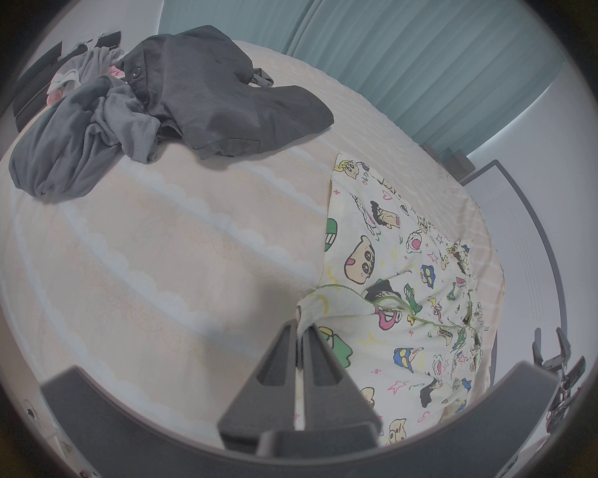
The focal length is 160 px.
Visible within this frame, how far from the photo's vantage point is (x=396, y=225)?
9.07 inches

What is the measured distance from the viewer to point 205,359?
0.283ft

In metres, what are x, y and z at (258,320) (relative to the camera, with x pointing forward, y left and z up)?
(0.113, 0.030, -0.062)

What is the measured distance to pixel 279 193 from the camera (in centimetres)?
17.0

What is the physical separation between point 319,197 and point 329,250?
7.0cm

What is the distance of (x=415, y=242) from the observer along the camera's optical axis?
24.2cm

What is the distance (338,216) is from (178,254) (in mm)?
158

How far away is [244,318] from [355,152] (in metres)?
0.338

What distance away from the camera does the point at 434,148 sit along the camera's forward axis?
1111 mm

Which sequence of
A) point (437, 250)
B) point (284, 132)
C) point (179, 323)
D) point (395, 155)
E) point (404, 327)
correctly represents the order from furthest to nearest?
point (395, 155) → point (437, 250) → point (284, 132) → point (404, 327) → point (179, 323)

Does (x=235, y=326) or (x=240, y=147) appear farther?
(x=240, y=147)

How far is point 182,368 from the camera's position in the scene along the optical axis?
0.077 metres

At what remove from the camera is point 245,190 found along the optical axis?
0.155 m

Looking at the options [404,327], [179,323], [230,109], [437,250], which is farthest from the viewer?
[437,250]

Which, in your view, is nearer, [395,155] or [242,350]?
[242,350]

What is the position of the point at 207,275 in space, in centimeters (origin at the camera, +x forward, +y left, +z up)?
(11.1, 6.9, -2.7)

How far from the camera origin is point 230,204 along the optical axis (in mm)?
142

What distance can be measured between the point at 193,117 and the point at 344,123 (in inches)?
15.29

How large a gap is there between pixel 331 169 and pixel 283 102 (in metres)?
0.128

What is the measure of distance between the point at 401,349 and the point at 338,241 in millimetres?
142

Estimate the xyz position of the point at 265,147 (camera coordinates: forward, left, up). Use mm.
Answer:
(175, 39, 109)

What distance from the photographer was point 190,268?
10.8 centimetres

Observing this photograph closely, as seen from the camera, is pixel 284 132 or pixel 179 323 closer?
pixel 179 323
